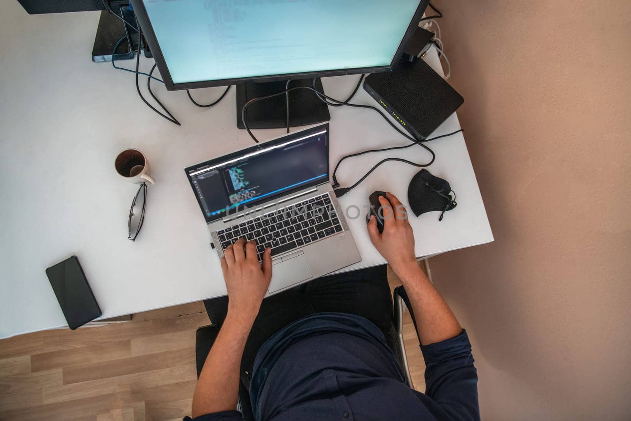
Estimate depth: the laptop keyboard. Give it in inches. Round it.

36 inches

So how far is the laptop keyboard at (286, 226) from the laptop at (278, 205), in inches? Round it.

2 inches

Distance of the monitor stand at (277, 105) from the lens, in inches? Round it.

38 inches

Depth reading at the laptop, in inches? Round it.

36 inches

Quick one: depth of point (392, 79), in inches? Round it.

39 inches

